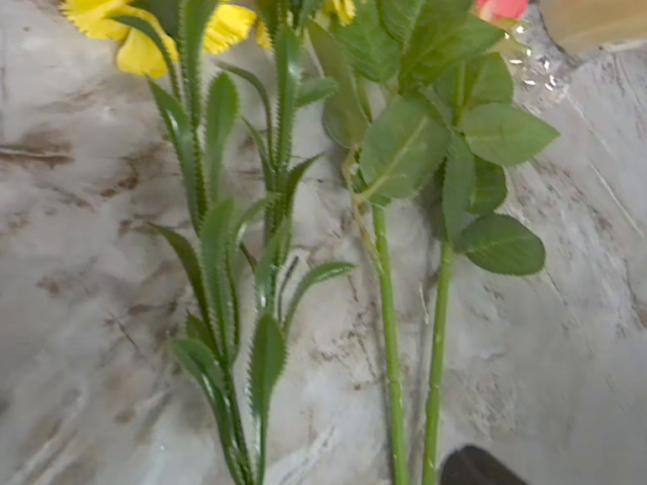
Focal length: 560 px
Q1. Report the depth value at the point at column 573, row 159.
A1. About 43 centimeters from the camera.

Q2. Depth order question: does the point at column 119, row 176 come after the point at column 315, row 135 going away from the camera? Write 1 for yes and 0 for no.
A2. 0

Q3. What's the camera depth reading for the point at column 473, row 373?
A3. The camera is 30 centimeters from the point at column 473, row 373.

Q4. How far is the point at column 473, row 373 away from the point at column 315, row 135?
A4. Estimated: 13 centimeters.

